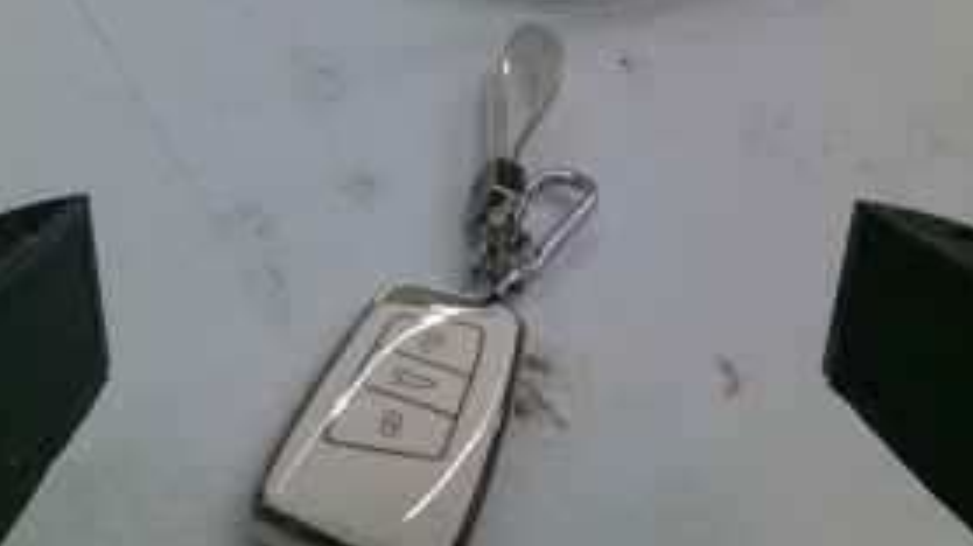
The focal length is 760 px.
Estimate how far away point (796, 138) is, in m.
0.27
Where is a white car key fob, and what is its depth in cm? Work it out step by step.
Position in the image: (369, 491)
Opposite edges: (313, 391), (488, 478)
Apparent size = sqrt((488 - 313)^2 + (478 - 391)^2) = 195 px
Physical size ≈ 3.9 cm
Distance from the camera = focal length * physical size / apparent size = 760 * 3.9 / 195 = 15.2 cm
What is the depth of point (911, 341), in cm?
8.3
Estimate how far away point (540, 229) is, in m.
0.22
